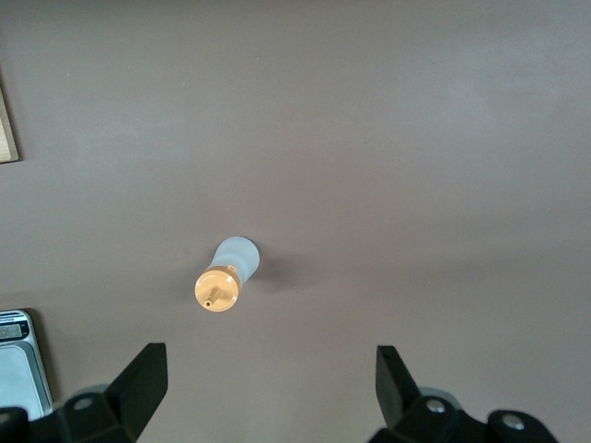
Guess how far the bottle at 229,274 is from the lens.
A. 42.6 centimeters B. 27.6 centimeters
A
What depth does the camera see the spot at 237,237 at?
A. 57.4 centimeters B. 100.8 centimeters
A
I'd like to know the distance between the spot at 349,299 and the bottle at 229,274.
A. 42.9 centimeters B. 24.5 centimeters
B
